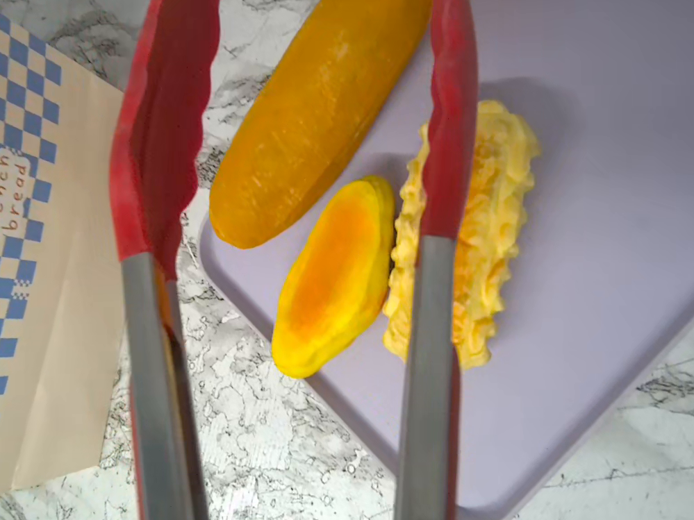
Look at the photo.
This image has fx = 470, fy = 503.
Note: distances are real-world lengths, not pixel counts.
distance from point [667, 167] to point [467, 343] is roughly five inches
The depth of point [269, 177] is eleven inches.
For point [165, 512] versus point [529, 341], closer to the camera is point [165, 512].
The distance from point [165, 512] to point [652, 140] is twelve inches.
